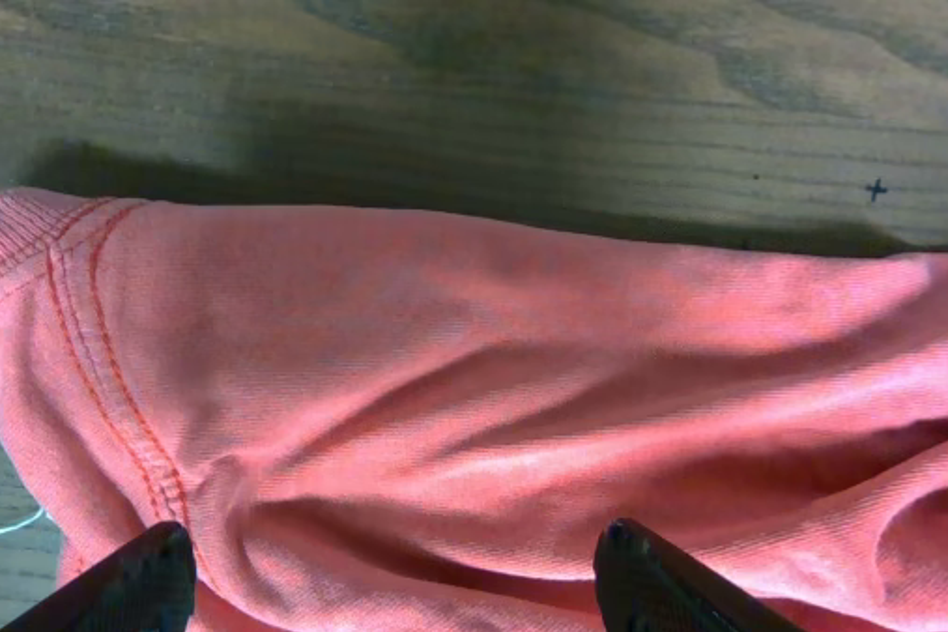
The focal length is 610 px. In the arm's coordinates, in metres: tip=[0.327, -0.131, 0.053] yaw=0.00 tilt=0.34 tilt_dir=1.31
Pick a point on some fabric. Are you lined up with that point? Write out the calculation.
Fabric: at (389, 391)
Where the gripper would land: (374, 456)
Error right in the image ≈ 0.003 m
Error up in the image ≈ 0.015 m
Image right, in the arm's axes = (cos(yaw), sin(yaw)) = (cos(0.00), sin(0.00)) = (1.000, 0.000)
Image up, in the arm's axes = (-sin(yaw), cos(yaw)) = (0.000, 1.000)
Move = error right × image right + error up × image up = 0.003 × (1.000, 0.000) + 0.015 × (0.000, 1.000) = (0.003, 0.015) m
Goal = tip + move = (0.327, -0.131) + (0.003, 0.015) = (0.330, -0.116) m
Length of the move = √(0.003² + 0.015²) = 0.015 m
Lined up (within 0.02 m)? 0.015 < 0.02, so yes
